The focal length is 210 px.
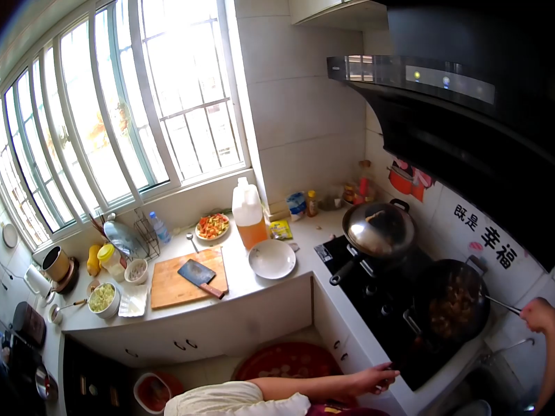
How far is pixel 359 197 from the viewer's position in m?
1.050

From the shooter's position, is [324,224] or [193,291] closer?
[193,291]

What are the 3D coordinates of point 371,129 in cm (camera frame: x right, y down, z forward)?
(49.0, -41.3, 98.7)

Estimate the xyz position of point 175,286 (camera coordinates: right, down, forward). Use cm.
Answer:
(-46.8, 35.7, 85.3)

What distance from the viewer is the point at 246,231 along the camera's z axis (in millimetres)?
968

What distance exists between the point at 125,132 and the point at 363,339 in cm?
142.1

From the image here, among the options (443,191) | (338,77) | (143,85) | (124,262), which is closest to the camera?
(338,77)

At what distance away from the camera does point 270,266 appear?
864mm

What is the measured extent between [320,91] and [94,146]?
1.262 m

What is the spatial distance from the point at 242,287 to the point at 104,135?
1.048 m

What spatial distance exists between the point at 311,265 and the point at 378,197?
57.6 cm

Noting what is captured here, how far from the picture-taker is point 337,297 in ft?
2.459

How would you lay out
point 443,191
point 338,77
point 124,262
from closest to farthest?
1. point 338,77
2. point 443,191
3. point 124,262

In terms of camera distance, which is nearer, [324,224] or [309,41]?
[309,41]

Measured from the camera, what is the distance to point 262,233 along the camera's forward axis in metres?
1.009

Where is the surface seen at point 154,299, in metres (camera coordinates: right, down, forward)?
(-0.565, 0.416, 0.791)

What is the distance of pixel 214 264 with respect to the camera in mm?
933

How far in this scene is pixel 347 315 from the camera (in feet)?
2.246

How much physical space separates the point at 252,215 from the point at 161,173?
0.662 metres

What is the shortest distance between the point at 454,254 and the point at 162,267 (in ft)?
4.509

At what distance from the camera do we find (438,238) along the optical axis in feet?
2.426

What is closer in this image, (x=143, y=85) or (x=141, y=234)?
(x=143, y=85)

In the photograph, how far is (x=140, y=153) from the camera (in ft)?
3.177
